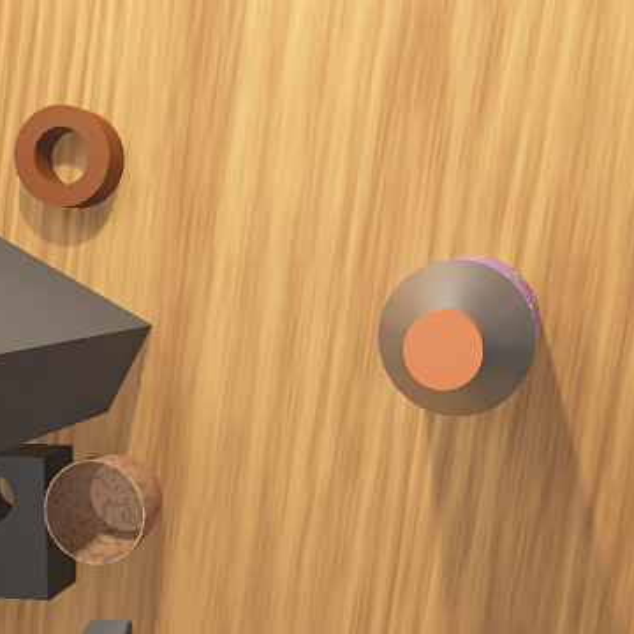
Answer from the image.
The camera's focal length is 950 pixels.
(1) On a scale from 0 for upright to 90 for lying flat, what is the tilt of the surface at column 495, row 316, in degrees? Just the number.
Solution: 33
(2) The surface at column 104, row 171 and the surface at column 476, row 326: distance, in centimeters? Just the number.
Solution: 26.3
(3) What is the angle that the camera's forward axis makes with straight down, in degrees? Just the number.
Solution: 15
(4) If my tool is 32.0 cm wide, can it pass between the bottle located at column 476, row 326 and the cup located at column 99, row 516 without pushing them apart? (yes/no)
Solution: No
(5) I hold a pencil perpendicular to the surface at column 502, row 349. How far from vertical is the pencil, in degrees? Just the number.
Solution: 57
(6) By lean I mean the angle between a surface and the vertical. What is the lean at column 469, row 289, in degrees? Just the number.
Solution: 33
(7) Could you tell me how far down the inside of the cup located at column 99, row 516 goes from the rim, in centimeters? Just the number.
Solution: 3.7
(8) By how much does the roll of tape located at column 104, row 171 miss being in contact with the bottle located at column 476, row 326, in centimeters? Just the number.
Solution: 18.2
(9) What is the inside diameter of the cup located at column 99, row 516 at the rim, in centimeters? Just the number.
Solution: 5.5
